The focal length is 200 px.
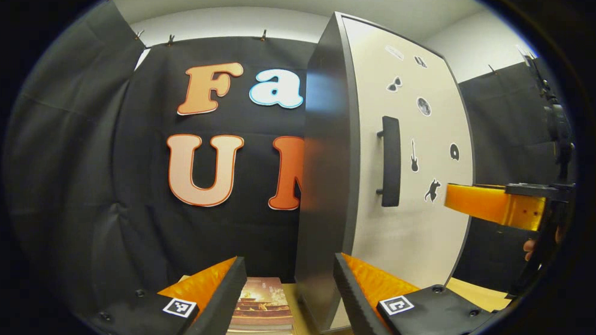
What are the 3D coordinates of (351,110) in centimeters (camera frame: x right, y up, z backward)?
(8.5, 10.3, -28.4)

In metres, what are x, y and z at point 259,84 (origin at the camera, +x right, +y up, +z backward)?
(-0.162, 0.410, -0.741)

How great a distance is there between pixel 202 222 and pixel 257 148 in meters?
0.390

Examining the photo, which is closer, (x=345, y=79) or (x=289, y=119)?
(x=345, y=79)

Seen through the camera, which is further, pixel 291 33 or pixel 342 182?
pixel 291 33

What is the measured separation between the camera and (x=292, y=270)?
66.3cm

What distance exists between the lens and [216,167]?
26.10 inches

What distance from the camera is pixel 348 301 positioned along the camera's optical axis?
0.090 metres

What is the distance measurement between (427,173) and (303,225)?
1.174 feet

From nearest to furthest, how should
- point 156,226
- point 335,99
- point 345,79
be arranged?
point 345,79, point 335,99, point 156,226

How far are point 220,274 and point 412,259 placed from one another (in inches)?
13.82

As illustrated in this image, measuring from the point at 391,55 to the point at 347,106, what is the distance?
0.215 m

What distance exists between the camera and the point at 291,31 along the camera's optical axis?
0.821 metres

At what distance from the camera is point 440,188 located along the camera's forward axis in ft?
0.999

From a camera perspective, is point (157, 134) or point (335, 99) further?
point (157, 134)

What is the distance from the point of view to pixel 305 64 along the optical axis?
79.7cm

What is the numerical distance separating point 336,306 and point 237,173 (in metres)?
0.573

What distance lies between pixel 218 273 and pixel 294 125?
2.228ft

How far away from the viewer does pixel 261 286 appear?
1.516 feet

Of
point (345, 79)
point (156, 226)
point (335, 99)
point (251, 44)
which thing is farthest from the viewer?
point (251, 44)

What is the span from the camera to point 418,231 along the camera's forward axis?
289 millimetres

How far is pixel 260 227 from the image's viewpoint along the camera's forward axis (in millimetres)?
664

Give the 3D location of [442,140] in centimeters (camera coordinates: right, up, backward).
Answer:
(30.5, 6.6, -31.5)
